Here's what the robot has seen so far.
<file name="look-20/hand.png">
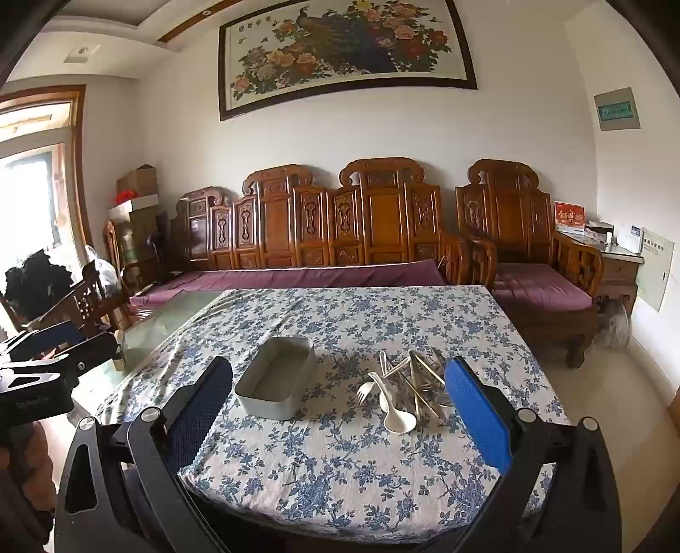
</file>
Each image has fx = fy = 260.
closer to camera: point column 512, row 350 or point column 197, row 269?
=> Point column 512, row 350.
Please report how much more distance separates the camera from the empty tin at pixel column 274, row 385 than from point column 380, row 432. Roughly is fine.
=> Approximately 5 inches.
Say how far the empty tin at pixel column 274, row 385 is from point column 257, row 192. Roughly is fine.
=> Approximately 59 inches.
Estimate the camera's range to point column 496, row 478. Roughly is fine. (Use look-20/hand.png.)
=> Approximately 10 inches.
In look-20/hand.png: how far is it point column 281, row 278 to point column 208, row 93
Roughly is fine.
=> Approximately 65 inches.
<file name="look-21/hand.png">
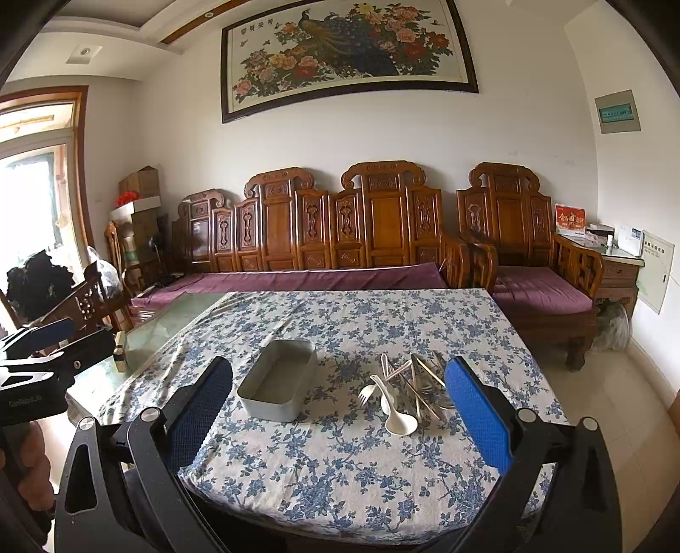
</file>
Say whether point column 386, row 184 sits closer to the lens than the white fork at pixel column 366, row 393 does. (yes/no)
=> No.
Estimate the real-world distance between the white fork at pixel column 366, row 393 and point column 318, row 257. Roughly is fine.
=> Approximately 50 inches.
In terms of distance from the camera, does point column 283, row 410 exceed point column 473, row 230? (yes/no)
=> No.
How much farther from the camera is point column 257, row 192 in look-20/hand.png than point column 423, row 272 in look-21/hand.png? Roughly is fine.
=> 11 inches.
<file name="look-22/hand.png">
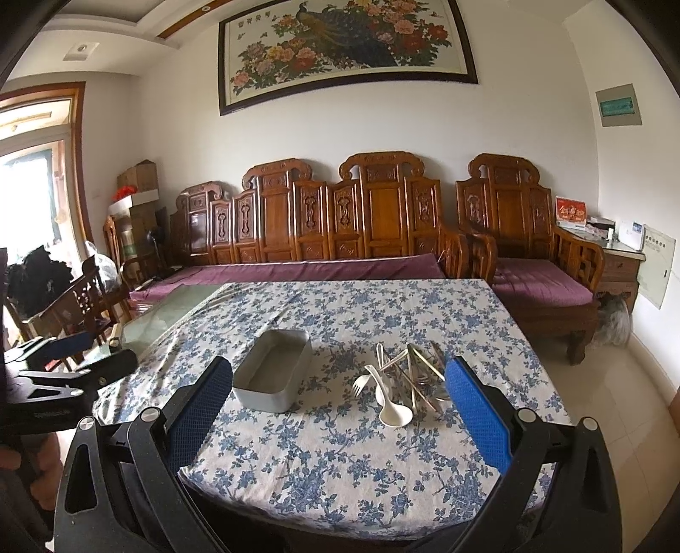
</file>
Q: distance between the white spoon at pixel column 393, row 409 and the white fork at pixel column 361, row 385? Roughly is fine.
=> Approximately 3 inches.
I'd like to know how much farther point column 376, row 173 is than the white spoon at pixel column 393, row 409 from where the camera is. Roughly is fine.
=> Approximately 42 inches.
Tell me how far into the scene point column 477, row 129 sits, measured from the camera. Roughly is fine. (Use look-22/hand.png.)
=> Approximately 49 inches.
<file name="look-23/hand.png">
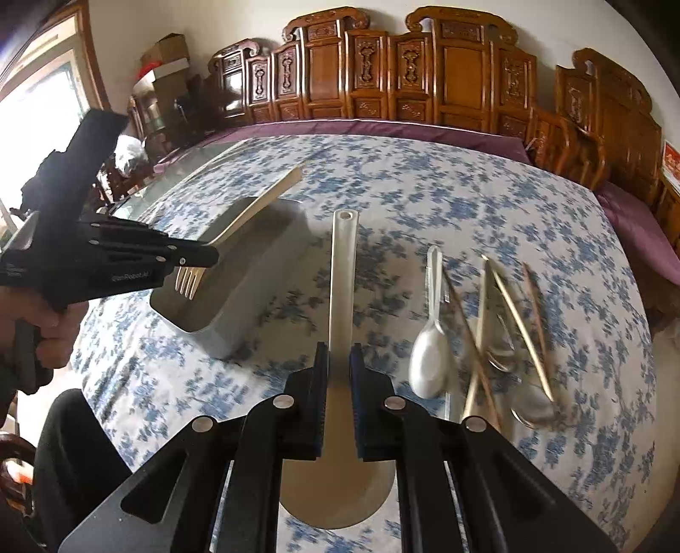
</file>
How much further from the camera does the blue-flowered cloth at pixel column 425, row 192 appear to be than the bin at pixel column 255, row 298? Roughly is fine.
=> Approximately 5 inches.
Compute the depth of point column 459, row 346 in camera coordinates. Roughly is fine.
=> Approximately 9 inches.
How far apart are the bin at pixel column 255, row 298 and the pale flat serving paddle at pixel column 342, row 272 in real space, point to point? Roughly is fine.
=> Approximately 6 inches.
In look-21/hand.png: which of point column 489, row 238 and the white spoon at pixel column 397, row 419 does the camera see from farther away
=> Point column 489, row 238.
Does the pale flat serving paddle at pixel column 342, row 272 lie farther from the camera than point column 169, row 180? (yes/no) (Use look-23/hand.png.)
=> No.
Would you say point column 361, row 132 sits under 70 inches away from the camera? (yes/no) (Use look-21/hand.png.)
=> Yes.
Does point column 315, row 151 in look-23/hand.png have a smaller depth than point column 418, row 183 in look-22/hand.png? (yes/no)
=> Yes.
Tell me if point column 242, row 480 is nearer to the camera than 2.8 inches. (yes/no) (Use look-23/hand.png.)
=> Yes.
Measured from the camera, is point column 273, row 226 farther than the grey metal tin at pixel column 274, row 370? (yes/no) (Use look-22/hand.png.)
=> Yes.
